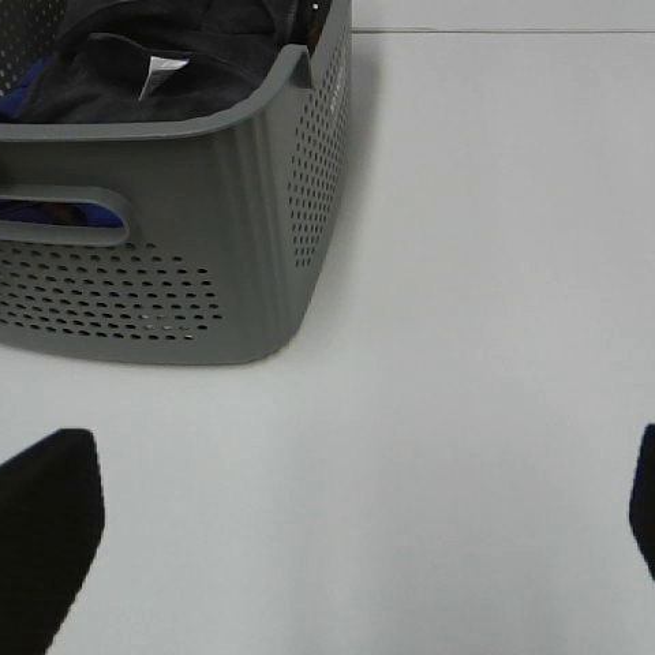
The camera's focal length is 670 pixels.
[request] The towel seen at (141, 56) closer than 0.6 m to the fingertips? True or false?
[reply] true
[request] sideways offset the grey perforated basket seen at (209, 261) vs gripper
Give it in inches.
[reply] 3.1 in left
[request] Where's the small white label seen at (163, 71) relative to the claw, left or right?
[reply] left
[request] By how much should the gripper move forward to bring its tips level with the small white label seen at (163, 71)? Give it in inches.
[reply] 14.6 in
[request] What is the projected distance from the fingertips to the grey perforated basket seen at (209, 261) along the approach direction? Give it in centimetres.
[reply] 22.9 cm
